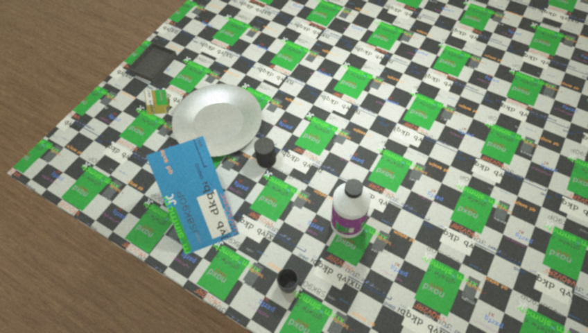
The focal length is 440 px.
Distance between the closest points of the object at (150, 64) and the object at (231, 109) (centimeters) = 10.6
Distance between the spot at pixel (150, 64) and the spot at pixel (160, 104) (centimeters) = 14.3
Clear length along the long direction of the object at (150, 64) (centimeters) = 9.2
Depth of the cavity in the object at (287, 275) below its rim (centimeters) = 3.4
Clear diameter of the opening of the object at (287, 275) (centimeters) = 3.4
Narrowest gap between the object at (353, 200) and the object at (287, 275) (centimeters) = 11.3
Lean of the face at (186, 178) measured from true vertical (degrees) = 50
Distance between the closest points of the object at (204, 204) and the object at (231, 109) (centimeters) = 2.4
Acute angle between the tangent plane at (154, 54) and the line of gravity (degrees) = 89
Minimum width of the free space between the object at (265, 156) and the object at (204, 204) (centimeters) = 8.5
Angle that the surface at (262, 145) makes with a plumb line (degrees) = 90
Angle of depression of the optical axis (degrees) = 60
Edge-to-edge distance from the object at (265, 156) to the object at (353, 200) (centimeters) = 16.2
